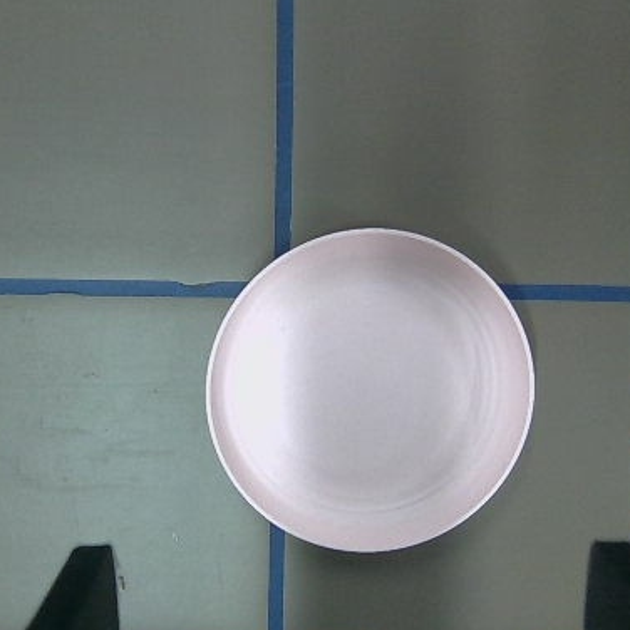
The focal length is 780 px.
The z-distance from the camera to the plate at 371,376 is four hundred ninety millimetres.
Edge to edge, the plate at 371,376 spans one hundred ninety-six millimetres.
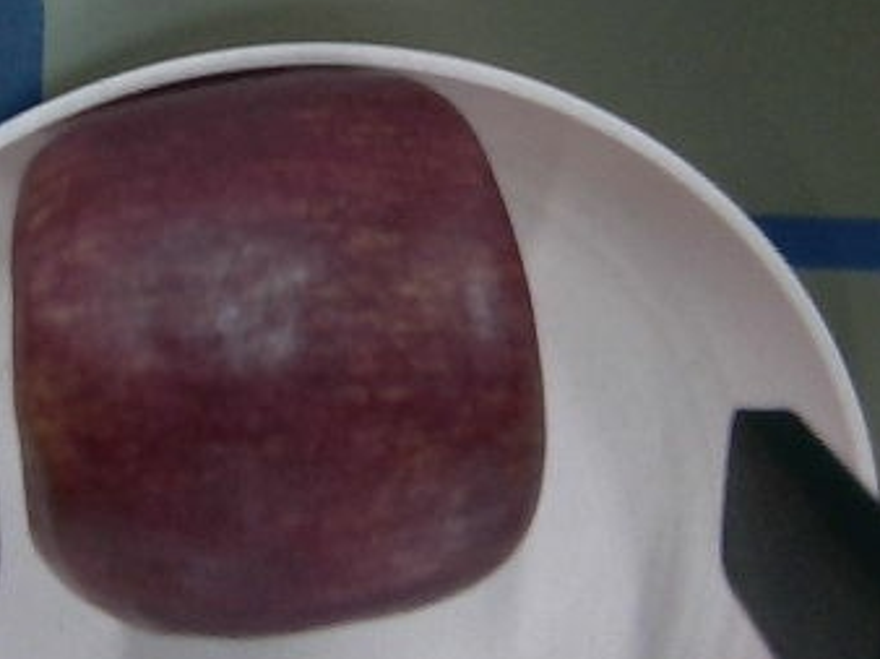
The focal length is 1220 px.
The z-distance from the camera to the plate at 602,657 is two hundred thirty-five millimetres.
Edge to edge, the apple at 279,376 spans sixty-one millimetres.
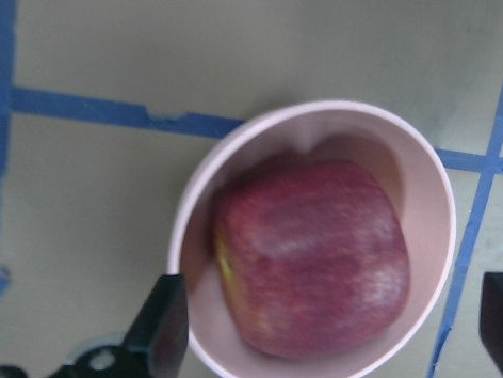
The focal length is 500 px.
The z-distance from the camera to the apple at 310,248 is one hundred eighty-seven millimetres.
